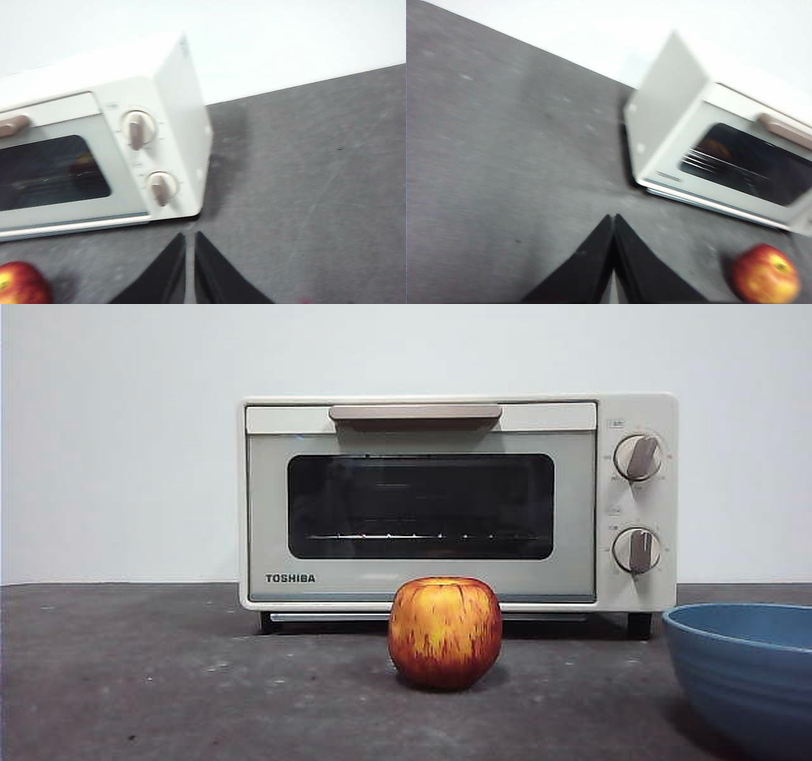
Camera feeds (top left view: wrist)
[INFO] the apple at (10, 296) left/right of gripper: Left
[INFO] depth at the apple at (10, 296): 30.4 cm
